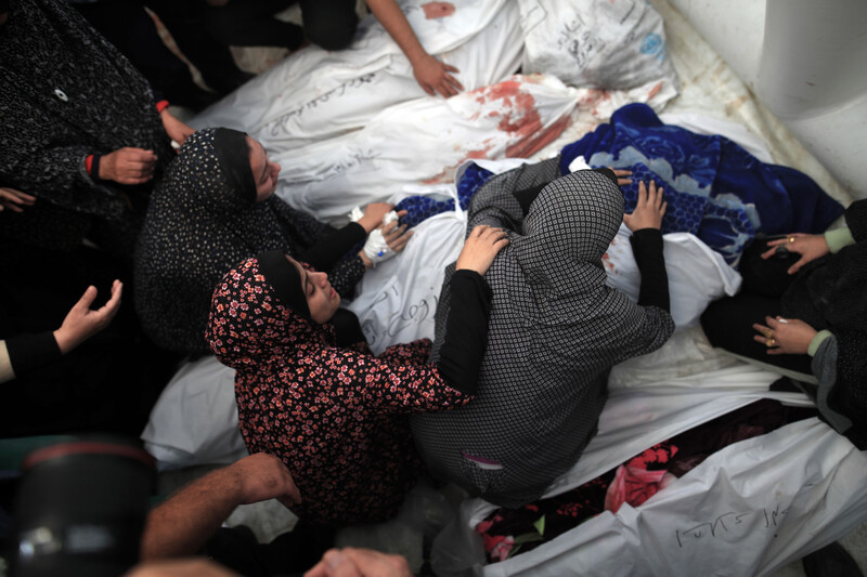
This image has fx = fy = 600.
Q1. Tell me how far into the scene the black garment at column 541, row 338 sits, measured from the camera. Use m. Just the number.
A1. 1.360

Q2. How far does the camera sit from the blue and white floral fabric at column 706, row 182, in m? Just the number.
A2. 1.764

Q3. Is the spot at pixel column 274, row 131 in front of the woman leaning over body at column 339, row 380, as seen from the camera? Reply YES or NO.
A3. NO

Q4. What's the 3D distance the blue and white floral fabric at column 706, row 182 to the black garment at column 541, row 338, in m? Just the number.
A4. 0.809

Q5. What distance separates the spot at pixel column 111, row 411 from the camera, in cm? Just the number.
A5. 184.3

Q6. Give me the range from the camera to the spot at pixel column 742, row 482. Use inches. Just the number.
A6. 61.5

